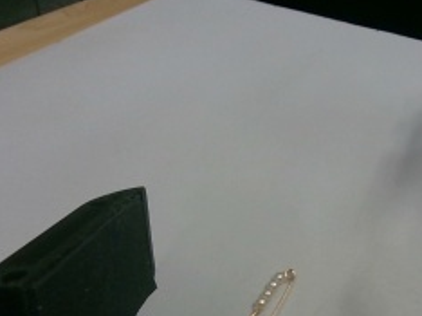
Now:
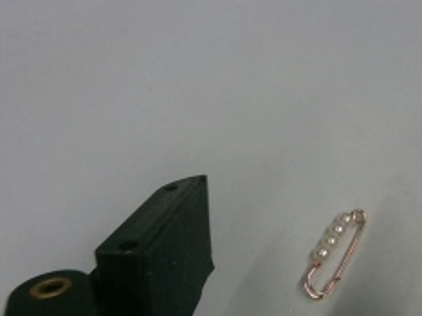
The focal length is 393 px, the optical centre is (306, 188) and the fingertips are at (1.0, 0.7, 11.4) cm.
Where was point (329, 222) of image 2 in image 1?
[267, 281]
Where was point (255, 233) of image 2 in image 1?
[200, 286]
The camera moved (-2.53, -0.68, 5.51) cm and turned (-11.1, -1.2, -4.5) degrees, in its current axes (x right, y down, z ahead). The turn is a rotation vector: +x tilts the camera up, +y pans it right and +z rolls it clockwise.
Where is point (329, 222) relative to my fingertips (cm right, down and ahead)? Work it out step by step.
In image 1: (267, 281)
Lens distortion: small
With the camera's turn undone = (267, 281) rotated by (11.1, 1.2, 4.5) degrees = (272, 200)
Disparity in x = 272 − 329 = -57 px
Pixels from centre = 272 − 306 = -34 px
Depth = (focal length × move right − pixels from centre × move ahead) ÷ disparity = (393 × (-2.53) − (-34) × 5.51) ÷ (-57) = (-994.29 − (-187.34)) ÷ (-57) = -806.95 ÷ (-57) = 14.2 cm
Right of the camera = (x − centre x) × depth ÷ focal length = (329 − 306) × 14.2 ÷ 393 = 0.8 cm
Down from the camera = (y − centre y) × depth ÷ focal length = (222 − 188) × 14.2 ÷ 393 = 1.2 cm
From the fingertips = (right, down, depth) − fingertips = (0.8, 1.2, 14.2) − (1.0, 0.7, 11.4) = (-0.2, 0.5, 2.8) cm
Would closing now pinch that exact spot? no
